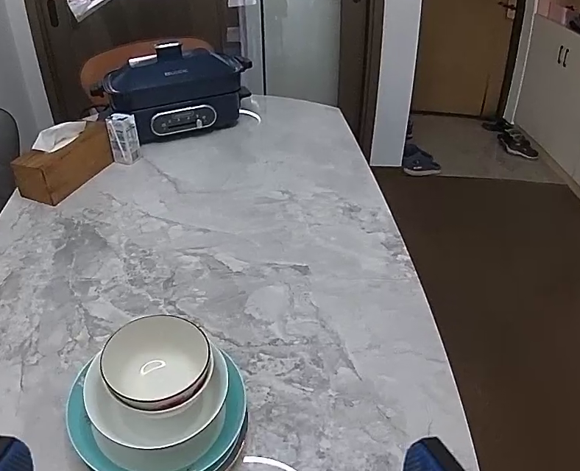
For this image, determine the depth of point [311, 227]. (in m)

about 0.80 m

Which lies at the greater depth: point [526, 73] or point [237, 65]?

point [526, 73]

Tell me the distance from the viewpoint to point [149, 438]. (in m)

about 0.39 m

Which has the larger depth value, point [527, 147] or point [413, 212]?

point [527, 147]

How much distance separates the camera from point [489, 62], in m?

about 3.19 m

